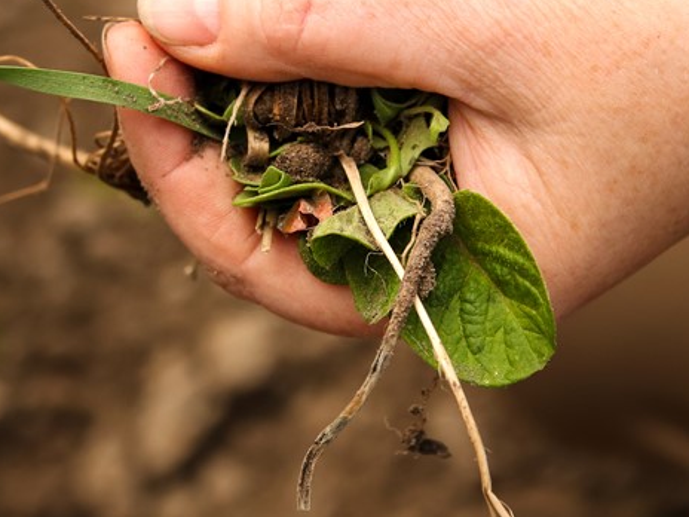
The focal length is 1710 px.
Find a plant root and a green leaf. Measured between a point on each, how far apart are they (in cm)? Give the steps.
Plant root: at (397, 318), depth ≈ 30.0 cm
Green leaf: at (39, 85), depth ≈ 31.2 cm
Offset in the image plane ≈ 7.7 cm
Depth offset = 31.2 − 30.0 = 1.2 cm
Distance = √(offset in the image plane² + depth offset²) = √(7.7² + 1.2²) = 7.8 cm
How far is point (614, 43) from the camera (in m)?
0.315
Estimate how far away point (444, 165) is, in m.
0.325
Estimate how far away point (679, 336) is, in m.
0.446
